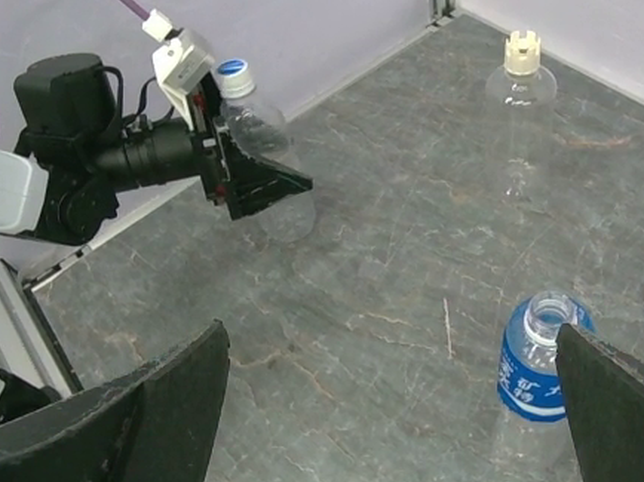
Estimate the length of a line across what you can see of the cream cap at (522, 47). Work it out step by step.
Physical size ≈ 3.9 cm
Opposite edges: (522, 31), (522, 76)
Size in pixels = 76 - 31 = 45 px
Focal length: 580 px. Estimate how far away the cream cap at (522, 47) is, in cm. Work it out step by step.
Depth = focal length · physical size / size in pixels = 580 · 3.9 / 45 = 50.3 cm
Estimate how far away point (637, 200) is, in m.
0.636
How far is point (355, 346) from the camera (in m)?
0.575
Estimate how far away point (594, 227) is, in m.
0.623
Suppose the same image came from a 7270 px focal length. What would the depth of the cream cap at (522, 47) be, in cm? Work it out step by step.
Depth = focal length · physical size / size in pixels = 7270 · 3.9 / 45 = 630.1 cm
